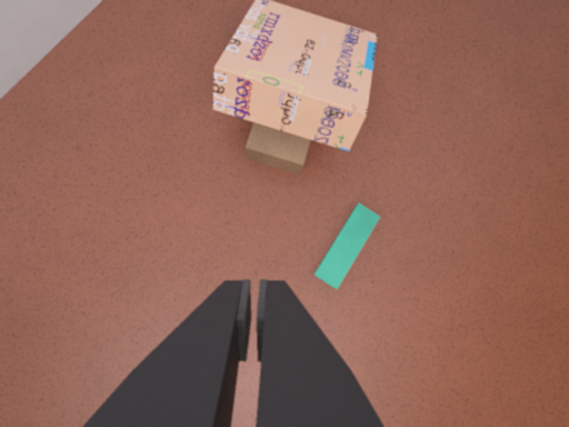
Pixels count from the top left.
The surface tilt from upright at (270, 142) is 90 deg.
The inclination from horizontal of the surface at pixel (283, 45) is 25 deg.
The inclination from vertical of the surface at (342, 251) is 90 deg.
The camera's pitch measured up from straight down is 10 deg.
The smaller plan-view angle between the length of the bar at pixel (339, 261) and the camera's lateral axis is 57 deg.
